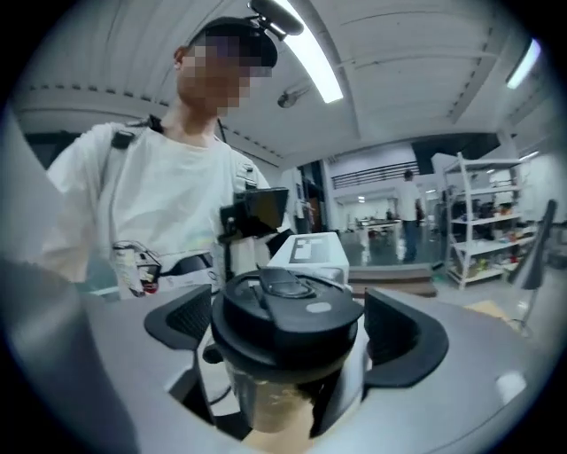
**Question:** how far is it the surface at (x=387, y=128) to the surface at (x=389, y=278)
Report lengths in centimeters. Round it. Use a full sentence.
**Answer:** The surface at (x=389, y=278) lies at a distance from the surface at (x=387, y=128) of about 260 centimeters.

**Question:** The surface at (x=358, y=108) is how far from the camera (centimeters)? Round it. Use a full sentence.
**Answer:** The surface at (x=358, y=108) appears at a camera distance of 124 centimeters.

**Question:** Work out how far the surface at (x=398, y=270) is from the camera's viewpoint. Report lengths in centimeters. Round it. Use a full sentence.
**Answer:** From the lens, the surface at (x=398, y=270) is about 189 centimeters away.

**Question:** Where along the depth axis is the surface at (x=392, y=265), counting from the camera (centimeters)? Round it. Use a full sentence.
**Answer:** Along the camera's viewing axis, the surface at (x=392, y=265) is 210 centimeters out.

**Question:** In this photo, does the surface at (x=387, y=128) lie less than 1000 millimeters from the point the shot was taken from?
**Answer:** no

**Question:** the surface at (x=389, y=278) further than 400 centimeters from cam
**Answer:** no

